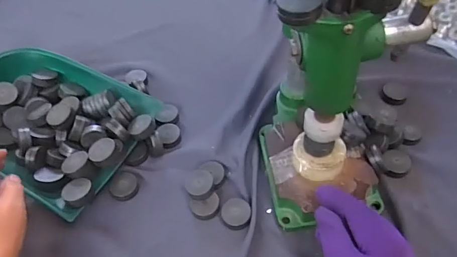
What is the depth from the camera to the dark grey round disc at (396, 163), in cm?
44.3
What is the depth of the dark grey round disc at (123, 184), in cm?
45.4
